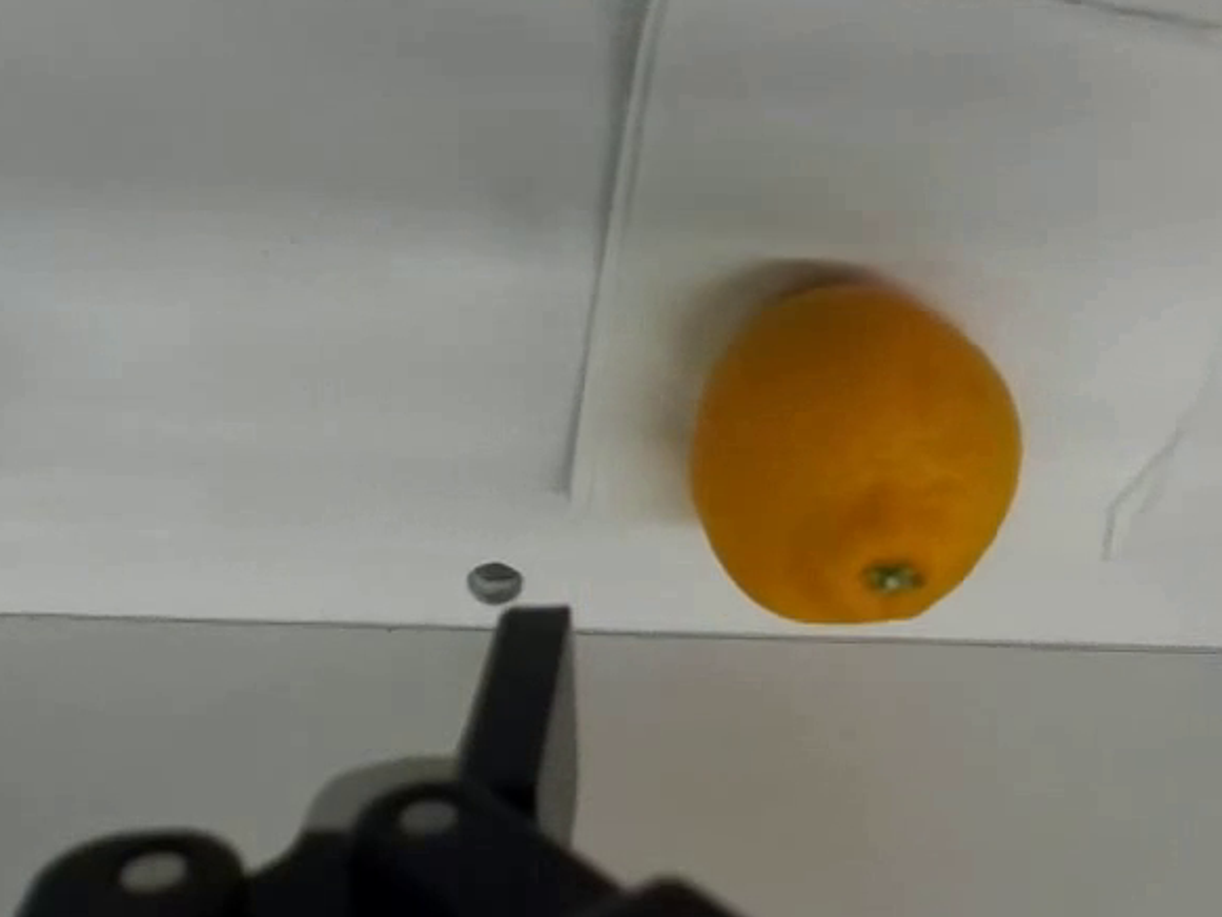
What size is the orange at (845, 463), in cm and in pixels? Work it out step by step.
Physical span ≈ 6.1 cm
Endpoints: (750, 595), (947, 325)
Span in pixels = √((947 - 750)² + (595 - 325)²) = 334 px
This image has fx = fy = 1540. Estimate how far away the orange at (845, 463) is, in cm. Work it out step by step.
Distance from the camera = focal length · physical span / span in pixels = 1540 · 6.1 / 334 = 28.1 cm
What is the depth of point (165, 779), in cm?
32.1
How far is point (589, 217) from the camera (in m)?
0.295
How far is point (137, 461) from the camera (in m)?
0.328
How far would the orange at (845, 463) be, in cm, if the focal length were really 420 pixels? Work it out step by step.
Distance from the camera = focal length · physical span / span in pixels = 420 · 6.1 / 334 = 7.7 cm
